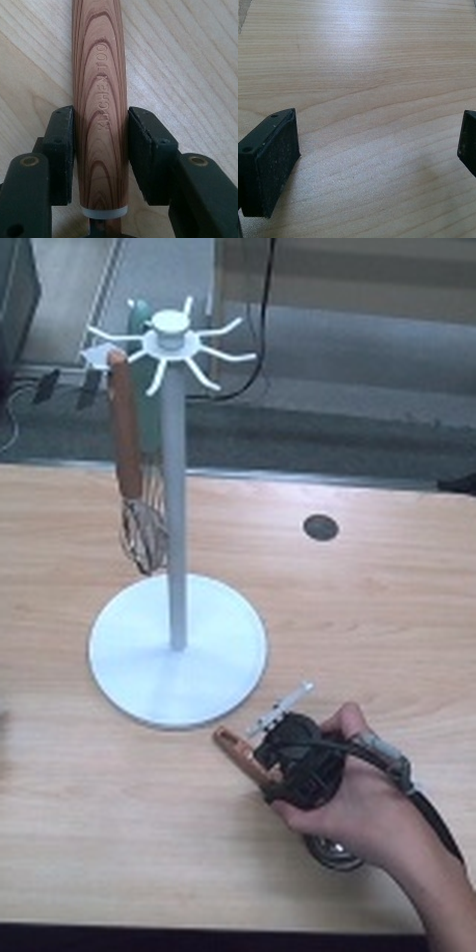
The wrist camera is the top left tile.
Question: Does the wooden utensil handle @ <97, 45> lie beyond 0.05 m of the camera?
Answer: yes

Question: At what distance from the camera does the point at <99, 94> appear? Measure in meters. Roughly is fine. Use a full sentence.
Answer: The range from the camera to the point at <99, 94> is 0.09 m.

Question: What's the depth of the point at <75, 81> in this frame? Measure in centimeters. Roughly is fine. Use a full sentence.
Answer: The point at <75, 81> appears at a camera distance of 9 cm.

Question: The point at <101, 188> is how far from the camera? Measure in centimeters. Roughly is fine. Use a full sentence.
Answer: The depth of the point at <101, 188> is 8 cm.

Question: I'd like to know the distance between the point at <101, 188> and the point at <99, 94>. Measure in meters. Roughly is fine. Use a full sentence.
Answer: The vector from the point at <101, 188> to the point at <99, 94> has a length of 0.03 m.

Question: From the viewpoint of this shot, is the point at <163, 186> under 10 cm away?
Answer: yes

